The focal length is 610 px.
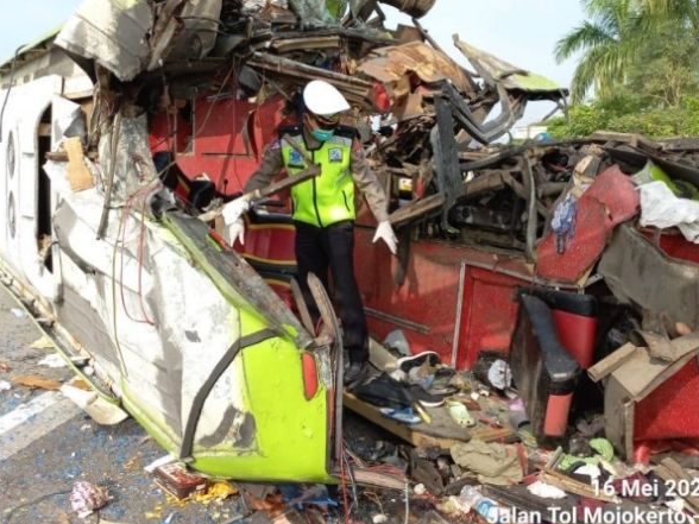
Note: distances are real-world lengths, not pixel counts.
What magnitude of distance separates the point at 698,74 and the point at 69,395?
17.0m

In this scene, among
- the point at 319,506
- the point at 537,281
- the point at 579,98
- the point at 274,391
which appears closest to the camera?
the point at 274,391

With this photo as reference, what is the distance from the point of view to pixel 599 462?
3131mm

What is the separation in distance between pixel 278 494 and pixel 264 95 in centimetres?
269

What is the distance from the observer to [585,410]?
353 cm

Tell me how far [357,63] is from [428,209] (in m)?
1.74

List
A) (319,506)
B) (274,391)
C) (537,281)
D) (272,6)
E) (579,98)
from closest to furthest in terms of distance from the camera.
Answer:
(274,391), (319,506), (537,281), (272,6), (579,98)

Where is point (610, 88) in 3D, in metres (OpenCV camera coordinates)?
(6.49, -4.32, 15.04)

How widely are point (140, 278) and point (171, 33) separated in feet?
3.82

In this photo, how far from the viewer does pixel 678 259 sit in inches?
125

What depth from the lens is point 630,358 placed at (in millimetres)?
3119

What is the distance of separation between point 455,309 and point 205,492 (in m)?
1.99

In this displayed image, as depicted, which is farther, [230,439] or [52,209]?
[52,209]

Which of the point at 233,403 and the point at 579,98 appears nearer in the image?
the point at 233,403

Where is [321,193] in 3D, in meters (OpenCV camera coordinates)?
(-0.17, -0.43, 3.73)

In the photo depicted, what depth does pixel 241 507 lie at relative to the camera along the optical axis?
2.88 m

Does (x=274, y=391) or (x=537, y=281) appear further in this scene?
(x=537, y=281)

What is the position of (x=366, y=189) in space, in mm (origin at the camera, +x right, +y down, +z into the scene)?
(110, -468, 3881)

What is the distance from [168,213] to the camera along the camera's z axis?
9.12 feet

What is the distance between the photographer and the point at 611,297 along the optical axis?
11.5 ft

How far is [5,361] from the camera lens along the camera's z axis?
4.72m

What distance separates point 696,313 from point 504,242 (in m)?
1.24

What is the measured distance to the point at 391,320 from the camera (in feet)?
14.7
